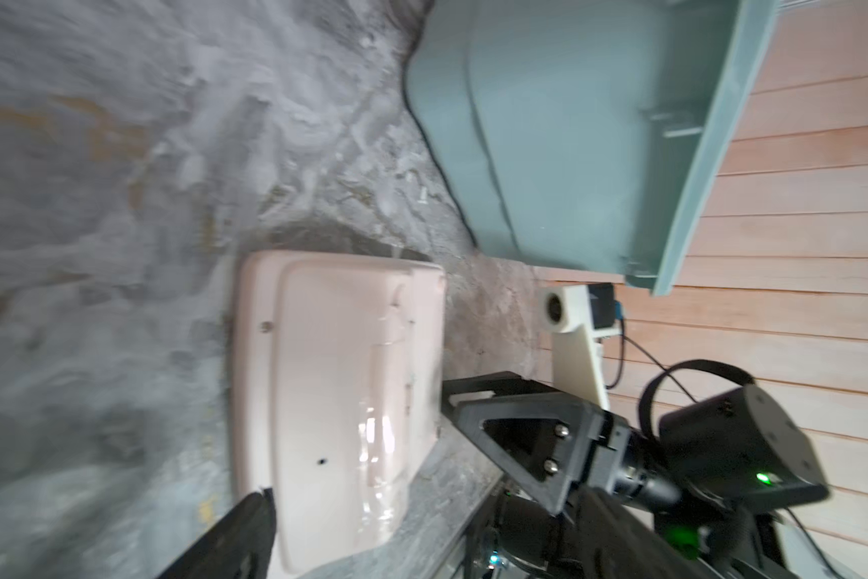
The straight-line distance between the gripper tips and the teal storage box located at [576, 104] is 0.15 m.
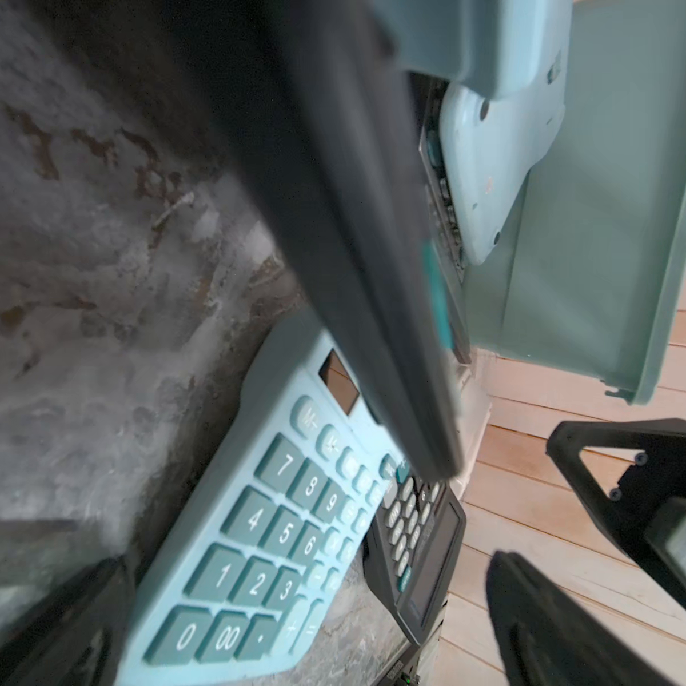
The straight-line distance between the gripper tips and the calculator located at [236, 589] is 0.03 m.
